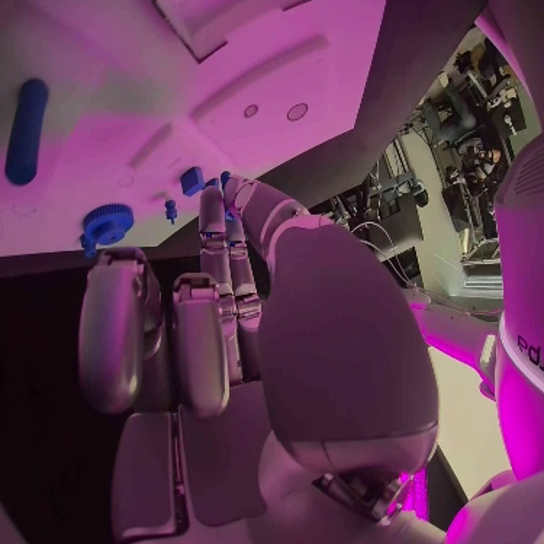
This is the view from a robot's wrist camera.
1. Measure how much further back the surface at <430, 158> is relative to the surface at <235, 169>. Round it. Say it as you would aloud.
One hundred ninety-two centimetres.
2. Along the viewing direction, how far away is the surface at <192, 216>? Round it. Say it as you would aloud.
Thirty-one centimetres.
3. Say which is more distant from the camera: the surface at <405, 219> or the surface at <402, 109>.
The surface at <405, 219>.
